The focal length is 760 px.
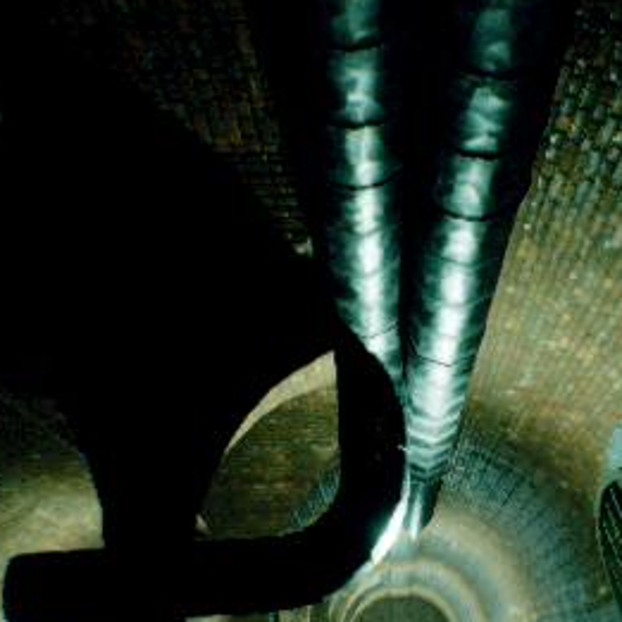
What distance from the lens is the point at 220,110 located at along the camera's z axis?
478 centimetres

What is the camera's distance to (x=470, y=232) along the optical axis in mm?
4099

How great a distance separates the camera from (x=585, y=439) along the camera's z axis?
27.3 ft

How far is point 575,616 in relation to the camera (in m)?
10.8

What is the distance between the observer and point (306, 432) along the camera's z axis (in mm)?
9949

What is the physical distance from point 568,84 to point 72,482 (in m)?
9.91

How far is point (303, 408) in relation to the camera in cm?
954

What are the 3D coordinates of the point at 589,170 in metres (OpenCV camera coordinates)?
(1.86, -0.93, 5.01)

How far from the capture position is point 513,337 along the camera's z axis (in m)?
7.45

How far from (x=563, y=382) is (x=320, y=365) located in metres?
2.57

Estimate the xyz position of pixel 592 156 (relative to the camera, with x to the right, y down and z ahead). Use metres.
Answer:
(1.83, -0.99, 4.89)

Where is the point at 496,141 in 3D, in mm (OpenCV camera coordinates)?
(839, -742, 3433)

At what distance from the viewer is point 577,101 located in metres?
4.55

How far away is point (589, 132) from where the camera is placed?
472 cm
